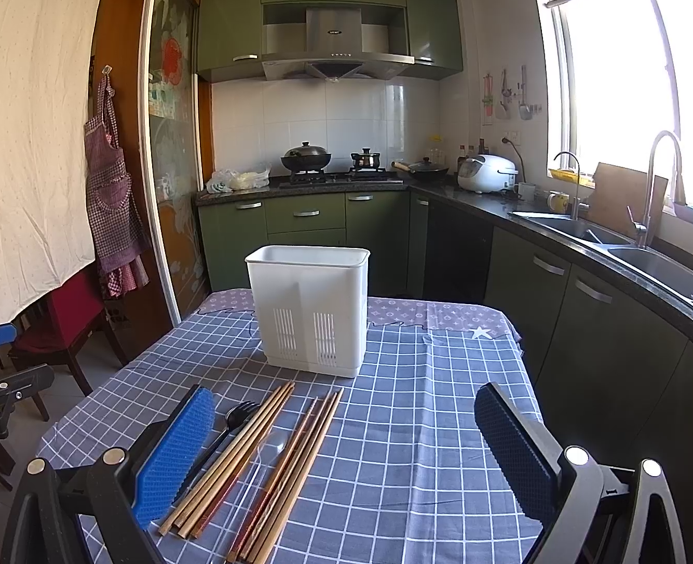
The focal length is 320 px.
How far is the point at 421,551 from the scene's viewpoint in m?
0.188

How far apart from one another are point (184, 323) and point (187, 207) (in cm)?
131.2

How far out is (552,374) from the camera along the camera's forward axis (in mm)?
785

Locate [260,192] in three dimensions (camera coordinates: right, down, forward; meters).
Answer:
(-0.491, -0.523, 1.757)

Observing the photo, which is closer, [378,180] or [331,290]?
[331,290]

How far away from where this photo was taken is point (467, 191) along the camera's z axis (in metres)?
1.587

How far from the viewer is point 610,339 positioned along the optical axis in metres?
0.561

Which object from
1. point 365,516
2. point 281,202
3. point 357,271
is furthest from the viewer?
point 281,202

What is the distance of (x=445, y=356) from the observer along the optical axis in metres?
0.442

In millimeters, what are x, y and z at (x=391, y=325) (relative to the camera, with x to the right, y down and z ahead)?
(74, 72, 523)

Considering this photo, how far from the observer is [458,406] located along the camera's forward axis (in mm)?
348

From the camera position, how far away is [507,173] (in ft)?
4.942

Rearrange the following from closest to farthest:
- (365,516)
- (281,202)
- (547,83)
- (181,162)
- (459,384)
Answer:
(365,516) < (459,384) < (547,83) < (181,162) < (281,202)

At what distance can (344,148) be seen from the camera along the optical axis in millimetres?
2226

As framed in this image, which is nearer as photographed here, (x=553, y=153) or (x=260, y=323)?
(x=260, y=323)

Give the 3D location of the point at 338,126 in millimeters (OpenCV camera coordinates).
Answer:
(-57, -1143, 2161)

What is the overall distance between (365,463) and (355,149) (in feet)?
7.474

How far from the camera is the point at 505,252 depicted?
1013mm

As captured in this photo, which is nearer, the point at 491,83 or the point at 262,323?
the point at 262,323

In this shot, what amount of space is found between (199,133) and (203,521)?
2.132 meters

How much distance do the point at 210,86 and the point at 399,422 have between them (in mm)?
2443

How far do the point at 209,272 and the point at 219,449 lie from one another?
5.755 ft

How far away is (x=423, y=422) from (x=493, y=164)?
156.7 cm
